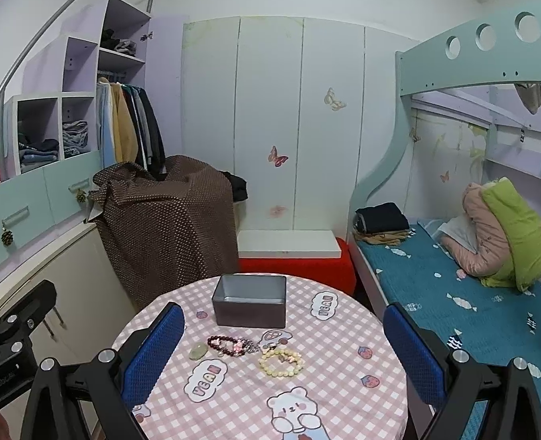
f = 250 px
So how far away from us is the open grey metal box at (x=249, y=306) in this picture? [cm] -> It's roughly 44.3 centimetres from the lens.
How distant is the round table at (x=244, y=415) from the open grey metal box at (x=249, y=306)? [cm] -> 20.6 centimetres or so.
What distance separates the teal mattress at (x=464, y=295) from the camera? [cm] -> 86.2 centimetres.
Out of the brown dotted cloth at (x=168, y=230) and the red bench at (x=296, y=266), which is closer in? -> the brown dotted cloth
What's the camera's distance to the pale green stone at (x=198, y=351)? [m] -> About 0.394 metres.
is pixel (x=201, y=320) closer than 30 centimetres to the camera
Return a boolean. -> False
